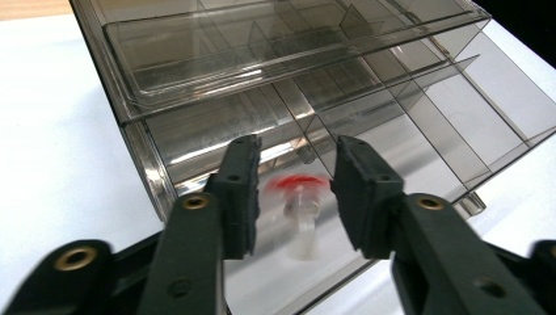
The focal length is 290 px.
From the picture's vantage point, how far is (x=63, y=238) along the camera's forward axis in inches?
6.40

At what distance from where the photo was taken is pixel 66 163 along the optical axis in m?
0.185

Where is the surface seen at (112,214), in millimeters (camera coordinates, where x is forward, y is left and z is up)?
(175, 103, -35)

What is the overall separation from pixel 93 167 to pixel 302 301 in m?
0.159

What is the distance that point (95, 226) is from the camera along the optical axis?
0.169 m

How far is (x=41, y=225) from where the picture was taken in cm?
16.4

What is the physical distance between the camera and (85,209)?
17.3 cm

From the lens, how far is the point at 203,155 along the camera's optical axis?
201 millimetres

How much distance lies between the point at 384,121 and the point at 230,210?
223 mm

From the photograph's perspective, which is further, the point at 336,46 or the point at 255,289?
the point at 255,289

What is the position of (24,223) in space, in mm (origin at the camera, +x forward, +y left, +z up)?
(162, 146, -38)

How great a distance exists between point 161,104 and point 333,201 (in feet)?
0.485

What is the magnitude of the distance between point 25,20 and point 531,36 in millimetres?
710

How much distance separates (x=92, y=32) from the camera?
0.110 m

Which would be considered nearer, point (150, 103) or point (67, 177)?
point (150, 103)

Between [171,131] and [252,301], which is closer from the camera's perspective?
[252,301]

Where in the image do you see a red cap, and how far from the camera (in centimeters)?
(299,183), 21.1 centimeters

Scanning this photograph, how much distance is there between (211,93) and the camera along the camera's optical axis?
0.354 feet
